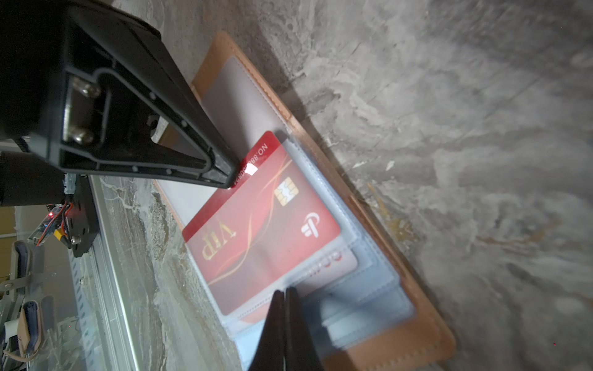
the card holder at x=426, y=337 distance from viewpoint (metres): 0.071
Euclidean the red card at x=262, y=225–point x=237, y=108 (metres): 0.061
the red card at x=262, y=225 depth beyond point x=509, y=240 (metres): 0.034
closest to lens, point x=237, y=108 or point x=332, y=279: point x=332, y=279
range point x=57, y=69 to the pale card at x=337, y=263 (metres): 0.127
